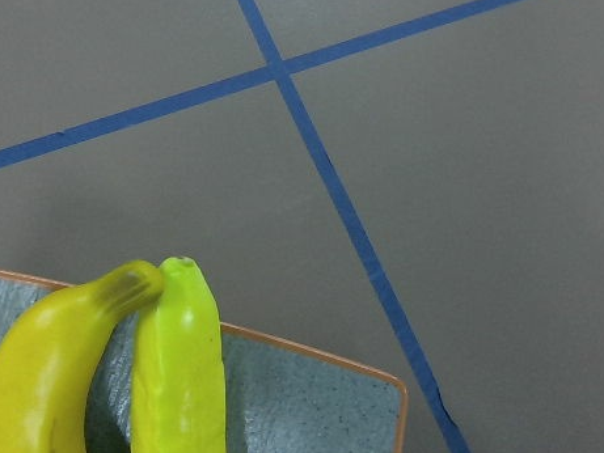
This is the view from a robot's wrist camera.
Operator: which of the spot at pixel (74, 170) and the spot at pixel (395, 62) does the camera see from farther away
Robot: the spot at pixel (395, 62)
Operator: Depth to the spot at pixel (275, 181), please. In meters, please.
Robot: 0.355 m
Operator: Check whether the distance from the camera to the spot at pixel (337, 81) exceeds 0.82 m.
Robot: no
Operator: Which is farther away in this picture, the spot at pixel (463, 356) or the spot at pixel (170, 388)?
Robot: the spot at pixel (463, 356)
Operator: camera to the spot at pixel (295, 8) distance pls
In meters, please.
Robot: 0.386 m
Operator: I'd like to know the distance between the spot at pixel (74, 170) and the spot at pixel (170, 388). In meters, please.
Robot: 0.155 m
